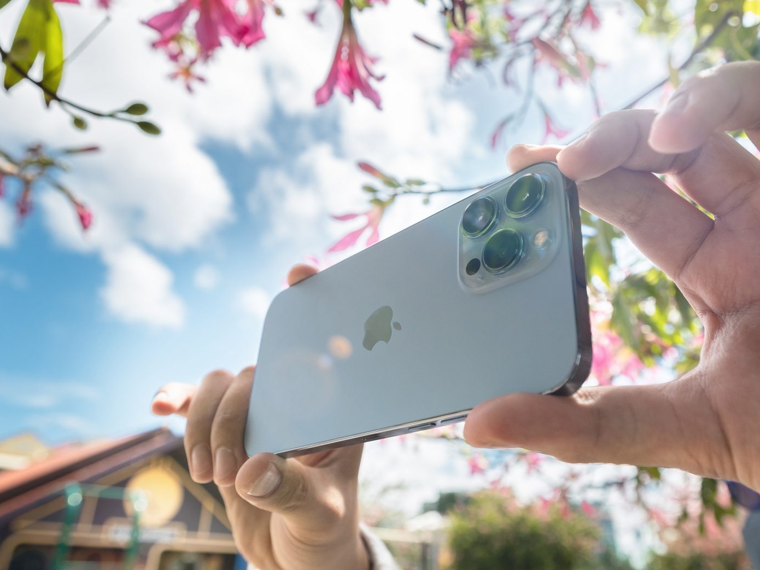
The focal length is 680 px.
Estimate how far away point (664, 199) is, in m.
0.241
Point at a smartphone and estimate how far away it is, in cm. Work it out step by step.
Location: (430, 321)
Opposite edges: (247, 420), (578, 243)
Size in pixels = √((578 - 247)² + (420 - 243)²) = 375 px
Real size ≈ 13.3 cm
Distance from the camera = focal length × real size / size in pixels = 680 × 13.3 / 375 = 24.1 cm
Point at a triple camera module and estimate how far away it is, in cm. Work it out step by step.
Location: (507, 231)
Opposite edges: (466, 285), (546, 179)
Size in pixels = √((546 - 466)² + (285 - 179)²) = 133 px
Real size ≈ 4.5 cm
Distance from the camera = focal length × real size / size in pixels = 680 × 4.5 / 133 = 23.0 cm
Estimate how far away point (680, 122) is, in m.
0.201
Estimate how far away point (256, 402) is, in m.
0.298
